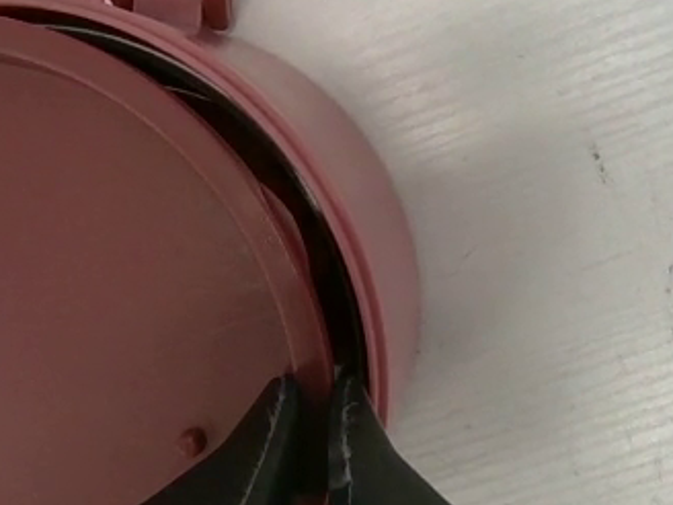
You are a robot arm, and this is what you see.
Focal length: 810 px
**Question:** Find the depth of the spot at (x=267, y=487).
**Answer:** Approx. 9.8 centimeters.

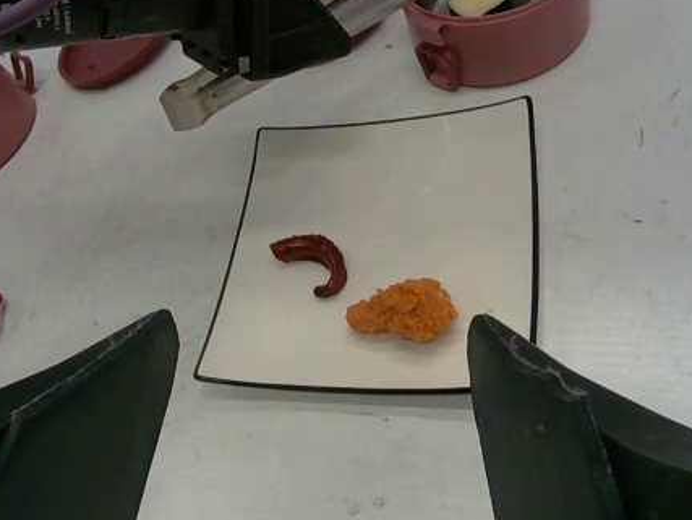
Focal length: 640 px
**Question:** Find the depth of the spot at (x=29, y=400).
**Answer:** Approx. 9.1 centimeters.

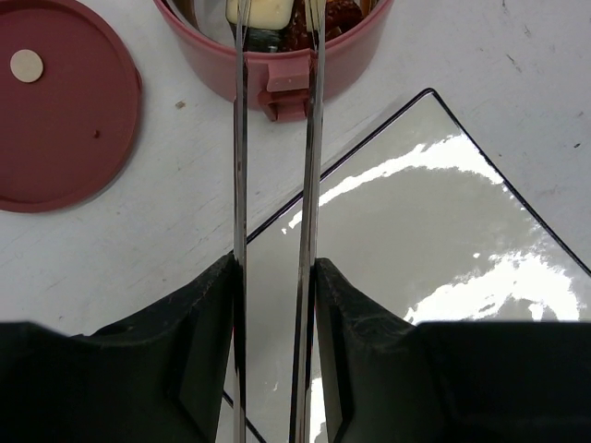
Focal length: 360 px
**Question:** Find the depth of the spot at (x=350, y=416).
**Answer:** Approx. 6.8 centimeters.

